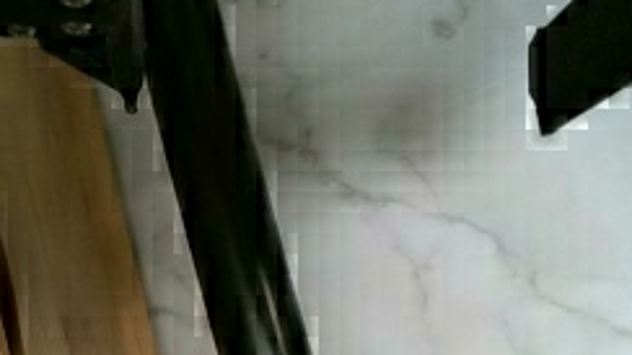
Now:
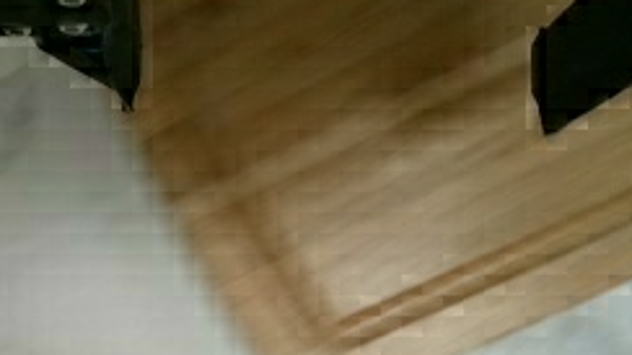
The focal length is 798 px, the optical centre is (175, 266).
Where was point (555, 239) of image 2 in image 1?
out of view
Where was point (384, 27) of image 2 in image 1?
out of view
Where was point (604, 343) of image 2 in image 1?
out of view
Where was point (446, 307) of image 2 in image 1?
out of view
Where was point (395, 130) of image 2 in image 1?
out of view
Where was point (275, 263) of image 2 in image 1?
out of view
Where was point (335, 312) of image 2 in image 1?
out of view
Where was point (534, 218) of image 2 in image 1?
out of view
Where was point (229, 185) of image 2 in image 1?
out of view
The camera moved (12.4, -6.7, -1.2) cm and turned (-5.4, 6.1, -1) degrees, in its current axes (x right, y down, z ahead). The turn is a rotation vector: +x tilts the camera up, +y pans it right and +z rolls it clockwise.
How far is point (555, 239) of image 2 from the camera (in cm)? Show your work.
Match in image 1: out of view, so can't triangulate
Depth ~ 23.6 cm
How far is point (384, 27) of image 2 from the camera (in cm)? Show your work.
Match in image 1: out of view, so can't triangulate
Depth ~ 23.7 cm
